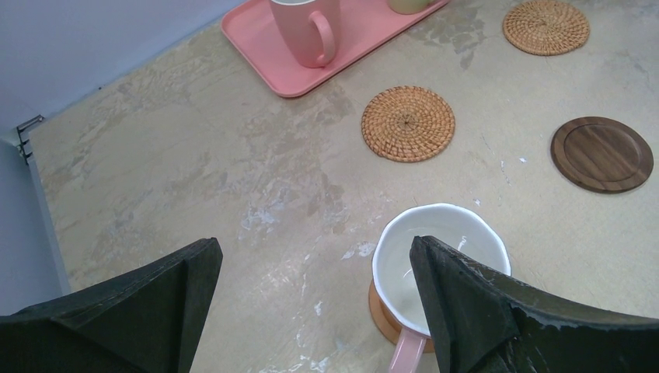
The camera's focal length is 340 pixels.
For the fingertips, which is closer: the dark coaster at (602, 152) or the pink tray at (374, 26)? Tell me briefly.
Closest is the dark coaster.
